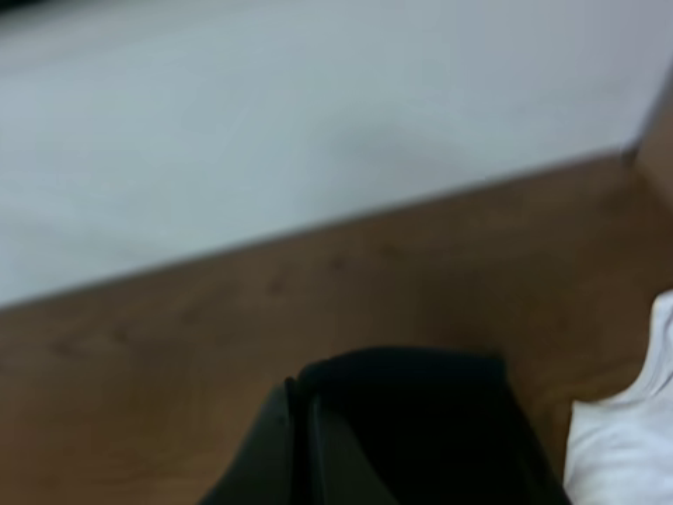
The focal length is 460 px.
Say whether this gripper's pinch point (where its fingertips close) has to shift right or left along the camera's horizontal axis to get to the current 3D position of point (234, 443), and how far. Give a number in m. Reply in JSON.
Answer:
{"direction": "left", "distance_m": 0.115}

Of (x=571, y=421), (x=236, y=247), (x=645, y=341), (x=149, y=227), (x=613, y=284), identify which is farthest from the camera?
(x=236, y=247)

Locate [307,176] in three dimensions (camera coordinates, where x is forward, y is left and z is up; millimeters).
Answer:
(631, 41, 106)

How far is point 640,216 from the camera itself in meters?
0.646

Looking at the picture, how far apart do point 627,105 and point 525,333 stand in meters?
0.357

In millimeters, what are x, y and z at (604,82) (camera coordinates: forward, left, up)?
(614, -347, 222)

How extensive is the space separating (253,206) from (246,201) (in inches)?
0.59

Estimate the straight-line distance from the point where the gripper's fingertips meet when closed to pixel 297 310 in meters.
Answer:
0.541

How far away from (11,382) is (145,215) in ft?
1.042

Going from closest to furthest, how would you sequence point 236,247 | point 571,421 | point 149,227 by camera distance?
point 571,421, point 149,227, point 236,247

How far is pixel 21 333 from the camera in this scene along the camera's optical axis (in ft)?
2.213

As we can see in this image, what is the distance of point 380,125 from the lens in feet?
1.942

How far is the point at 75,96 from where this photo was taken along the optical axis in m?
0.470

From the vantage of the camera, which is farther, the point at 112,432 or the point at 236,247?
the point at 236,247

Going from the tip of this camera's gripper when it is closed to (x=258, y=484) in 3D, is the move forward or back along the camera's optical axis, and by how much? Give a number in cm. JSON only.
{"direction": "back", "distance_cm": 3.8}

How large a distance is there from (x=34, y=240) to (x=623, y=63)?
0.822 m

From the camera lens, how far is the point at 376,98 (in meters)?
0.561

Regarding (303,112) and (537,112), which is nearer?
(303,112)

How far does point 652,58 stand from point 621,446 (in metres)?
0.470

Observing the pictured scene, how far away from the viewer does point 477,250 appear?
650mm

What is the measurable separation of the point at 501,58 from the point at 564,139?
7.71 inches

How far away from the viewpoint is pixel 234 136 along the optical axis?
556mm

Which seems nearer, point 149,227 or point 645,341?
point 645,341

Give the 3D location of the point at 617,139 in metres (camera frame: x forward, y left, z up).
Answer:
(0.704, -0.415, 0.168)

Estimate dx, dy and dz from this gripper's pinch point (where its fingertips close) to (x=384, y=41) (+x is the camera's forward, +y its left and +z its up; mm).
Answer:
(410, -60, 267)

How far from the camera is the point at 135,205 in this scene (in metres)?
0.604

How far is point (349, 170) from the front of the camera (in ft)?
2.102
